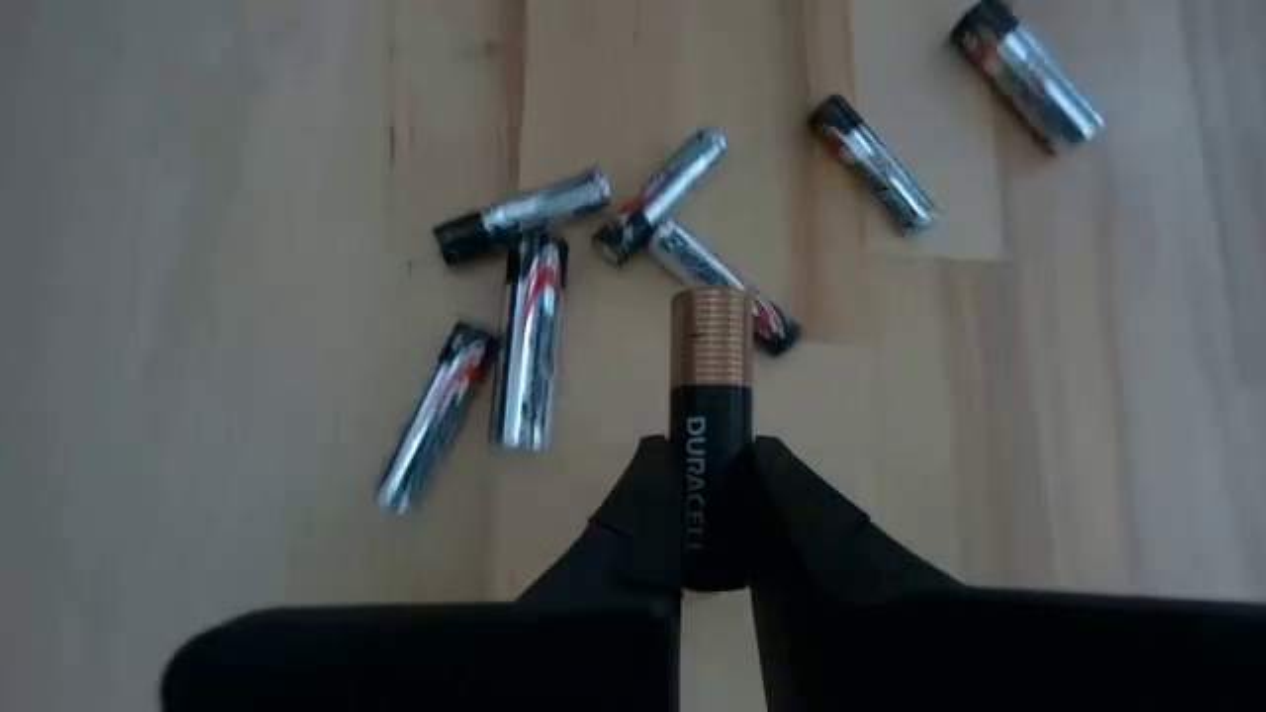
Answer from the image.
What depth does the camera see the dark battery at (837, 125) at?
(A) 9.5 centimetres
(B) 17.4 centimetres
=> (B)
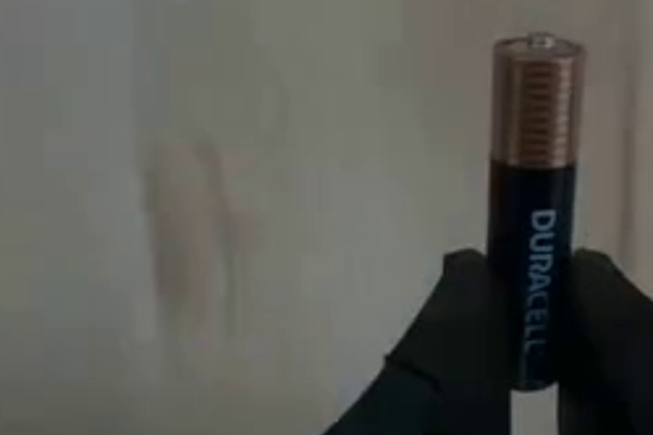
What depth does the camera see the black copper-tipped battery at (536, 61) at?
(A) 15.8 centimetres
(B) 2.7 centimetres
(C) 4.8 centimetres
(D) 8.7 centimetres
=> (D)
